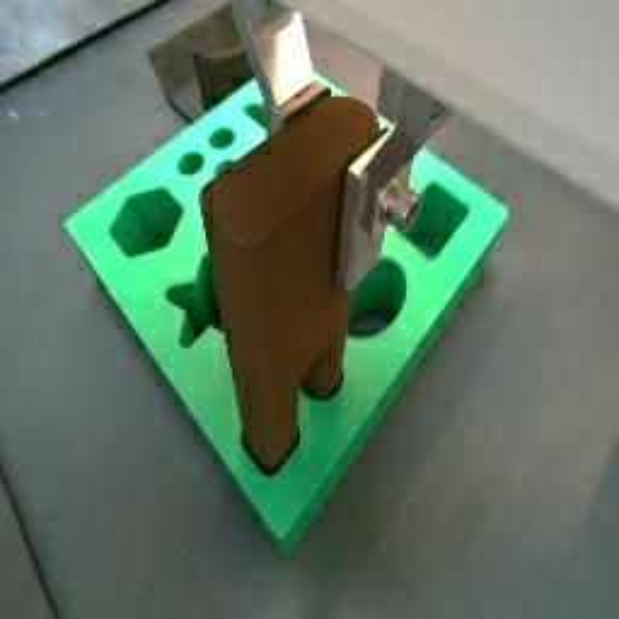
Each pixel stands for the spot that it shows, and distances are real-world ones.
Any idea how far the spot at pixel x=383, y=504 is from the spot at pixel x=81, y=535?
189 millimetres
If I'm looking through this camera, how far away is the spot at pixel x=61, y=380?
277 millimetres
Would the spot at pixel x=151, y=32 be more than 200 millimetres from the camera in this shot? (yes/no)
Yes
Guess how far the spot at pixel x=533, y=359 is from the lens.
280 millimetres
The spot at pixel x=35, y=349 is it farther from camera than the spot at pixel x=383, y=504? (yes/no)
Yes
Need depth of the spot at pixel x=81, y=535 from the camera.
233 millimetres
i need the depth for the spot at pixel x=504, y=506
237 millimetres
